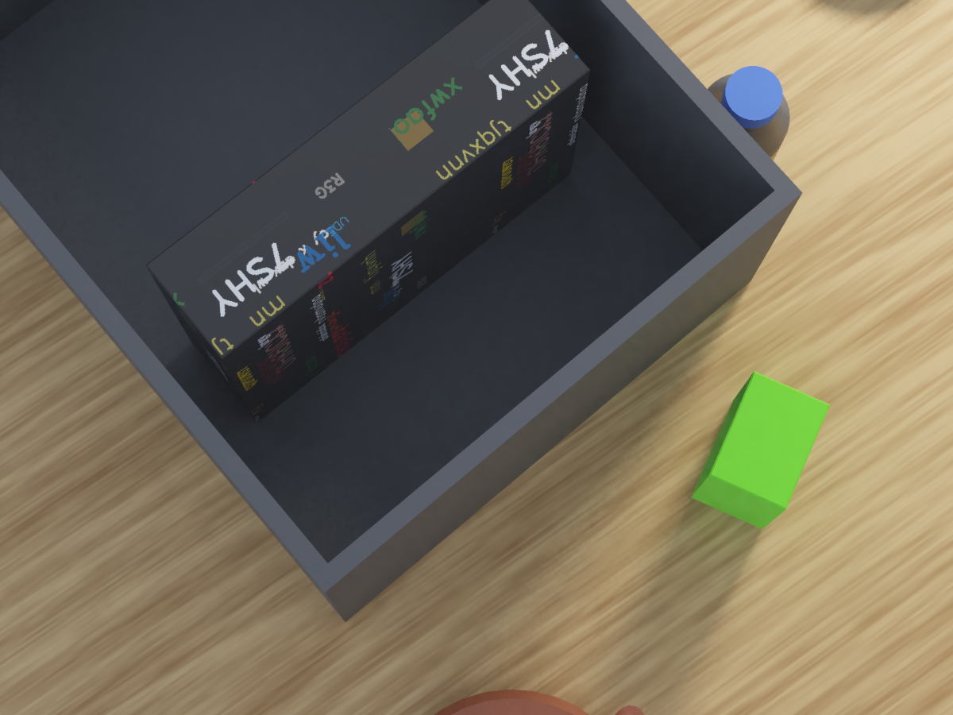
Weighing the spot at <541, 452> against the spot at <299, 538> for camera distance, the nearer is the spot at <299, 538>.
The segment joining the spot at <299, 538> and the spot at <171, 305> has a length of 155 mm.
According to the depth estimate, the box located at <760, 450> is 1004 mm from the camera.
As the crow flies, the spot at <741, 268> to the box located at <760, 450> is 97 mm.
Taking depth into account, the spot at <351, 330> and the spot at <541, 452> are 124 mm apart.
